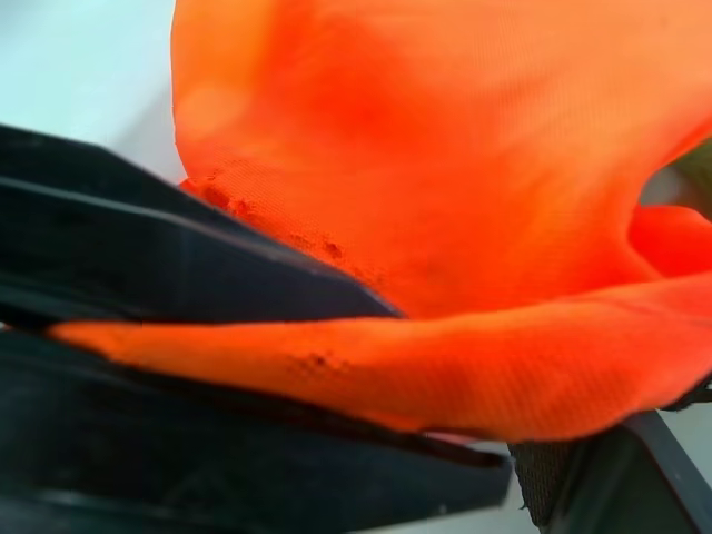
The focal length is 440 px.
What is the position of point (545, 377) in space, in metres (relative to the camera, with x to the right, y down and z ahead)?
(0.026, 0.015, 0.059)

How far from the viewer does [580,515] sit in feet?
0.23

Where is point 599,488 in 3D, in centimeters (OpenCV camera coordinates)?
(3.8, 3.4, 6.7)

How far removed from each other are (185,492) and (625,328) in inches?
2.49

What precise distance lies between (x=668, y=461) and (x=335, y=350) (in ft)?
0.16

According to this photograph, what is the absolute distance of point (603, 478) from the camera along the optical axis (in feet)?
0.22

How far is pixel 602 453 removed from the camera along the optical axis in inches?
2.62

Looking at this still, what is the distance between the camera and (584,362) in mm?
61

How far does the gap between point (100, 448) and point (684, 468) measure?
0.07m

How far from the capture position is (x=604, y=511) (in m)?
0.07

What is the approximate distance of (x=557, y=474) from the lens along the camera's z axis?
0.07 m

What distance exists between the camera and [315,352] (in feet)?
0.18

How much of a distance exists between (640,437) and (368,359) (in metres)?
0.04

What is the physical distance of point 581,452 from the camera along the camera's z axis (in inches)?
2.73

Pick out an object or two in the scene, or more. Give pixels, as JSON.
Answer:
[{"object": "orange fabric", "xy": [446, 367]}]
